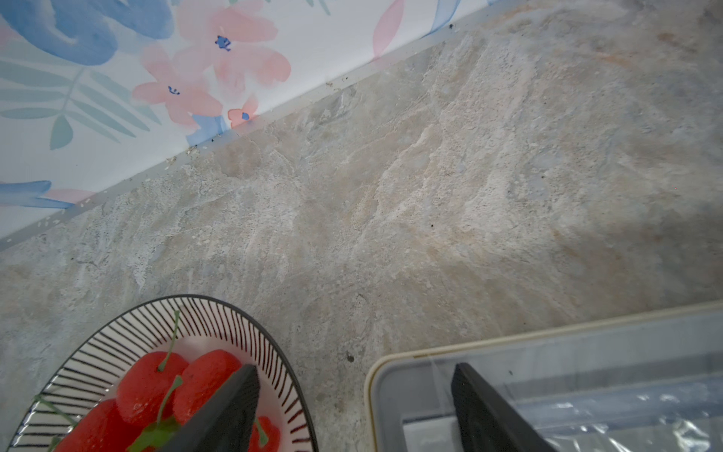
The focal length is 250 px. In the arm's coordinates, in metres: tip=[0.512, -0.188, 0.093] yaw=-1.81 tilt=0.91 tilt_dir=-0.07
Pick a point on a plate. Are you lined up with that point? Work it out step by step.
Plate: at (214, 325)
Spot straight below the gripper: (382, 364)
Offset right in the image ≈ -0.103 m
Offset up in the image ≈ 0.022 m
Image right, in the arm's axes = (cos(yaw), sin(yaw)) = (cos(-1.81), sin(-1.81)) = (-0.237, -0.972)
Image up, in the arm's axes = (-sin(yaw), cos(yaw)) = (0.972, -0.237)
Move = offset right × image right + offset up × image up = -0.103 × (-0.237, -0.972) + 0.022 × (0.972, -0.237) = (0.046, 0.095) m
New position = tip + move = (0.512, -0.188) + (0.046, 0.095) = (0.558, -0.093) m
Length of the move = √(0.046² + 0.095²) = 0.106 m
Lined up (within 0.02 m)? 0.106 ≥ 0.02, so no
